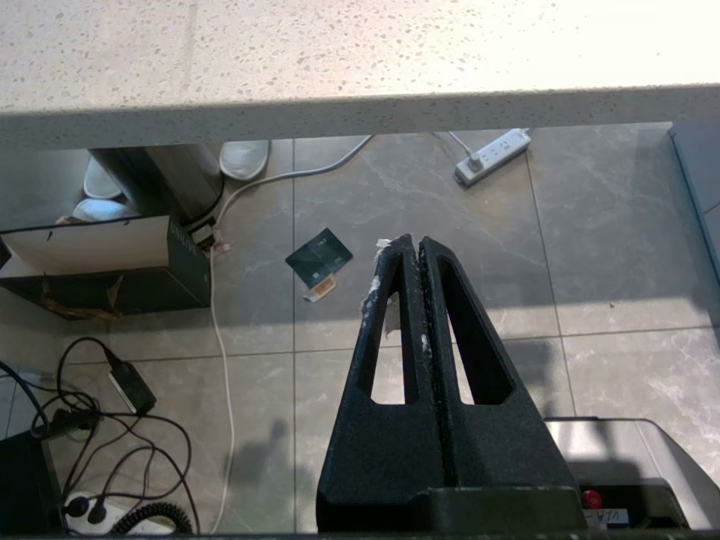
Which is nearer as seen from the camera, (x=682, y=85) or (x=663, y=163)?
(x=682, y=85)

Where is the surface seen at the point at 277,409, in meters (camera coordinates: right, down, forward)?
(-0.173, 0.291, 1.032)

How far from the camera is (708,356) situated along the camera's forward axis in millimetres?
1069

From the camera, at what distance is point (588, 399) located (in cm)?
103.6

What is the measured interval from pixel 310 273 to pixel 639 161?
2.910 feet

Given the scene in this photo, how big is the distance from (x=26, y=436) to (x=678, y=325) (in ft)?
4.506

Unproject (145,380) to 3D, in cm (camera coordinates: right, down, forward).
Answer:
(-45.8, 23.6, 105.4)

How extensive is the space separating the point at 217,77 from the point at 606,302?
1.062 metres

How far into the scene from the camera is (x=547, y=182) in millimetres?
1220

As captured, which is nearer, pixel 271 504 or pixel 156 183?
pixel 271 504

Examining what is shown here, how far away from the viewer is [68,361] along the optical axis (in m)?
1.067

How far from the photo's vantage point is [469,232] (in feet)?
3.846

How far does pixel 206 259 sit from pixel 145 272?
23.3 cm

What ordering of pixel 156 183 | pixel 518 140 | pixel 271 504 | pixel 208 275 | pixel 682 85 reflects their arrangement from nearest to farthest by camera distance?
pixel 682 85
pixel 271 504
pixel 156 183
pixel 208 275
pixel 518 140

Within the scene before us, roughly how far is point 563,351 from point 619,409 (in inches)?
6.42

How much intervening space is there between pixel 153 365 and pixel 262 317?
0.824 feet

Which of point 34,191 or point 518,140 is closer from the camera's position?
point 34,191

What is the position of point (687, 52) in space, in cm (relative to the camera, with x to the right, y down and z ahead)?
(20.7, -13.7, 30.3)

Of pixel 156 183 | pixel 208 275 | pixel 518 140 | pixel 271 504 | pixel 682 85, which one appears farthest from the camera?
pixel 518 140

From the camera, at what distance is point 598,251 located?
1155mm

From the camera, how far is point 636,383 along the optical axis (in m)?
1.048

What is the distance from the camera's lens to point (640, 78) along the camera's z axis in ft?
0.973

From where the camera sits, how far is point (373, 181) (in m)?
1.221
